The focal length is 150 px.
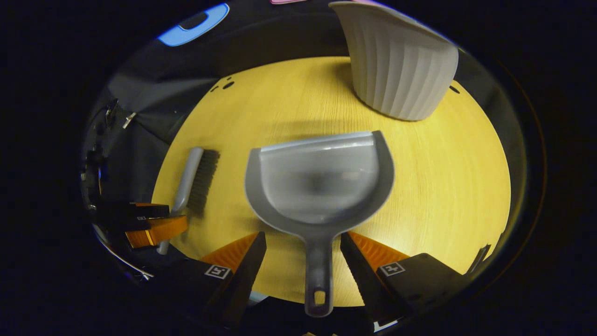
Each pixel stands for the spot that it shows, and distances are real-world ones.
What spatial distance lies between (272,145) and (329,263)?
0.602 feet

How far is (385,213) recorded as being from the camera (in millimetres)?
158

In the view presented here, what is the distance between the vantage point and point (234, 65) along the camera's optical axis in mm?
408

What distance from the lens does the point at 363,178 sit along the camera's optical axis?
177mm

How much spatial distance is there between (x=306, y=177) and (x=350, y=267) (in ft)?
0.44

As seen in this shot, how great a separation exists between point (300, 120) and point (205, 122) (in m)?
0.30

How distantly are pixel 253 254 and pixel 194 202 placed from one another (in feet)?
0.76

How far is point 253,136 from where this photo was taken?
10.62 inches

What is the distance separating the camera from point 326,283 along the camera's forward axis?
0.09 meters

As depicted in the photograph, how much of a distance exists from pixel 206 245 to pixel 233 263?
19.8 centimetres

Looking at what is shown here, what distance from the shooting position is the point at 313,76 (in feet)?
1.01

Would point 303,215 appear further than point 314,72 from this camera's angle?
No

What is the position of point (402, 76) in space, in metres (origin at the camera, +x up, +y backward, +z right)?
(0.134, -0.113, 0.128)

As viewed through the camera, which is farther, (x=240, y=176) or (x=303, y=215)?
(x=240, y=176)

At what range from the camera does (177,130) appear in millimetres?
574

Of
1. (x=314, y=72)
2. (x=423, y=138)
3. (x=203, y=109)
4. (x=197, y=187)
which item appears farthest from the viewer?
(x=203, y=109)

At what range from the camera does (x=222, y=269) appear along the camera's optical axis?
0.06m

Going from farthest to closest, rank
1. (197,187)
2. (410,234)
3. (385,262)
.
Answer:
(197,187) > (410,234) > (385,262)

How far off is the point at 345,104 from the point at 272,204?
234 mm

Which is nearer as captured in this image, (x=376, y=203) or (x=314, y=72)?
(x=376, y=203)

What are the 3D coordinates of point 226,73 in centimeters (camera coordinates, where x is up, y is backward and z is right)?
(49.4, -45.8, -32.2)

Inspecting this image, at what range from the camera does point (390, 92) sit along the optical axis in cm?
15.3

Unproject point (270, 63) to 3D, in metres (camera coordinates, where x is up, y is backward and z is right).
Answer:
(0.469, -0.416, -0.110)
